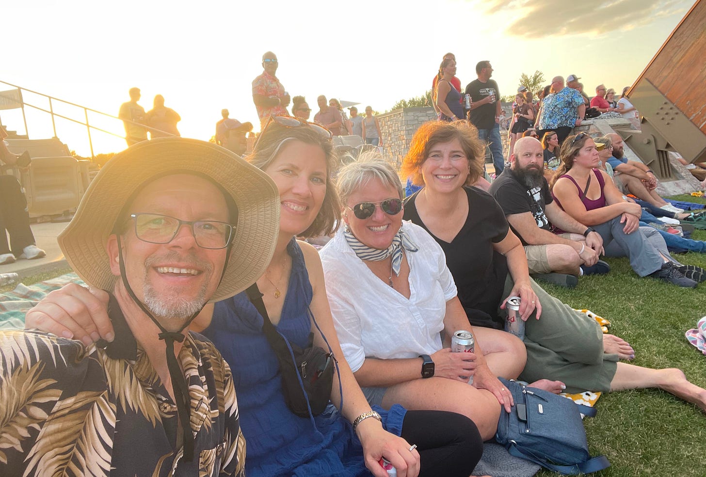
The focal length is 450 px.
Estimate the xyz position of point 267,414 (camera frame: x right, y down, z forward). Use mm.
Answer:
(-368, 760, 1931)

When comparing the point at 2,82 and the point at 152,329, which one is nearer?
the point at 152,329

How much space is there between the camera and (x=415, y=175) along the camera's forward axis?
370 cm

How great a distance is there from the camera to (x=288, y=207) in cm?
223

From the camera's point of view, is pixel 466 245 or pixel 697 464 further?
pixel 466 245

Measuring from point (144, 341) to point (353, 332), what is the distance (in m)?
1.26

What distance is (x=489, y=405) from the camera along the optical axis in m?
2.42

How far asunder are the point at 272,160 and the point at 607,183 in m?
5.23

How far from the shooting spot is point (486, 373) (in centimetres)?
271

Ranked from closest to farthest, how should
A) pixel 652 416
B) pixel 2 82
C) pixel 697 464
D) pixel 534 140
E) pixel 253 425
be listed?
pixel 253 425, pixel 697 464, pixel 652 416, pixel 534 140, pixel 2 82

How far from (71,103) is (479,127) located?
8273 mm

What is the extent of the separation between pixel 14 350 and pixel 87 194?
1.56 feet

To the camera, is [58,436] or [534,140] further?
[534,140]

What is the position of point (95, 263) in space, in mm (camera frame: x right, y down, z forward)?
(-827, 80, 1436)

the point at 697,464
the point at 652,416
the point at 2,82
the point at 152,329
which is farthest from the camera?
the point at 2,82

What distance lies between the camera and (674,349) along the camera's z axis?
3.59 m

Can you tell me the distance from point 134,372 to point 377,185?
5.39 feet

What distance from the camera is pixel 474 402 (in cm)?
237

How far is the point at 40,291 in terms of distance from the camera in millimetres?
3232

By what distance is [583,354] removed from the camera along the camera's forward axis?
309 cm

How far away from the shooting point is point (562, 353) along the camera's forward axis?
319cm

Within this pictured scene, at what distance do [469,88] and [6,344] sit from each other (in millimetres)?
9467

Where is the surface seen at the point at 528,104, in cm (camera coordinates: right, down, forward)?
(500, -382, 1270)
